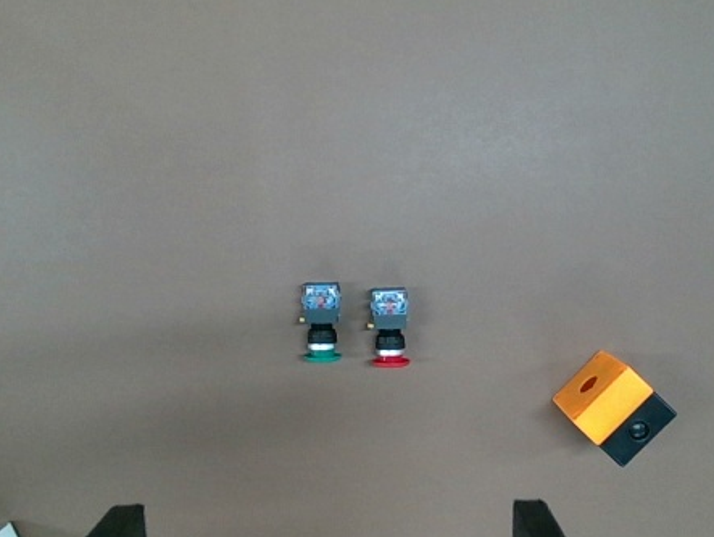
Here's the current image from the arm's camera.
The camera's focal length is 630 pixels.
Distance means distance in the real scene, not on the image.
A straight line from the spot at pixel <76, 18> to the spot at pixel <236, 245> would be 27.0 centimeters long.
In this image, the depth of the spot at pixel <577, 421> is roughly 56.4 centimeters.
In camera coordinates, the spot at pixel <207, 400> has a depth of 65.4 centimeters.
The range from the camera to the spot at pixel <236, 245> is 63.6 centimeters.
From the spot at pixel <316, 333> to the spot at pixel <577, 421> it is 26.1 centimeters.
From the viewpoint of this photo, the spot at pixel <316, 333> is 62.0 centimeters away.
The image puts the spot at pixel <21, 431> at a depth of 66.5 centimeters.
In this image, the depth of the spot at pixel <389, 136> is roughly 61.9 centimeters.
